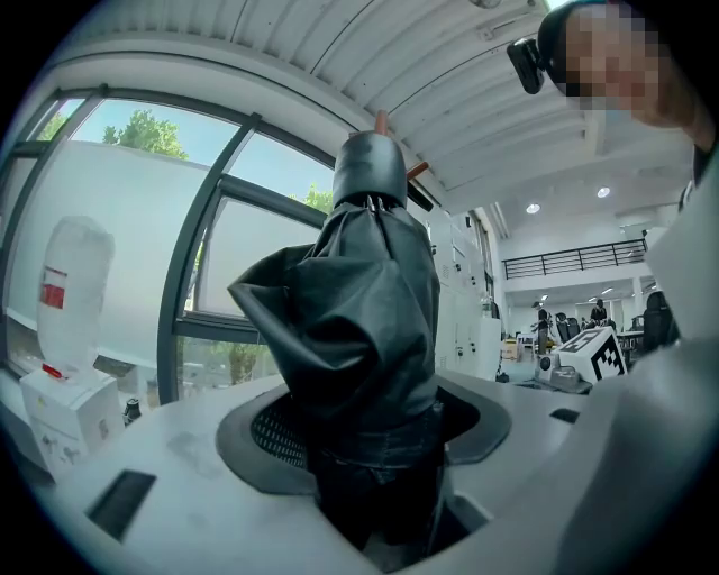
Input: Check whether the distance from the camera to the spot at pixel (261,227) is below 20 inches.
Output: Nope
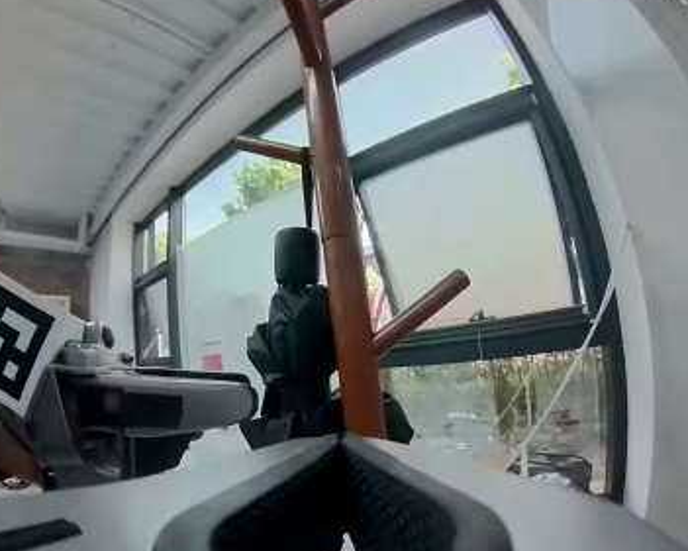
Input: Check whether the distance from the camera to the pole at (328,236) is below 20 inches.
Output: Yep
